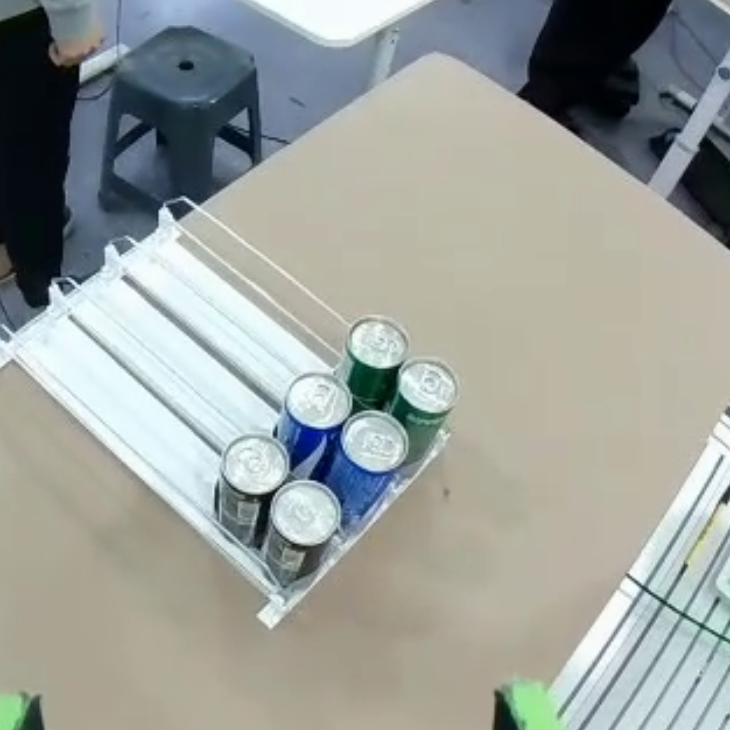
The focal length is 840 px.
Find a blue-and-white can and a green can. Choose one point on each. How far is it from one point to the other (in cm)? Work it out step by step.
Blue-and-white can: pixel (318, 402), depth ≈ 64.0 cm
Green can: pixel (425, 399), depth ≈ 65.2 cm
Difference in the image plane ≈ 8.5 cm
Depth difference = 65.2 - 64.0 = 1.2 cm
Straight-line distance = sqrt(difference in the image plane^2 + depth difference^2) = sqrt(8.5^2 + 1.2^2) = 8.6 cm
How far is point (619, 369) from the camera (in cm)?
86.8
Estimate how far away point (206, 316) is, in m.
0.832
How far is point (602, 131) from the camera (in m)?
2.404
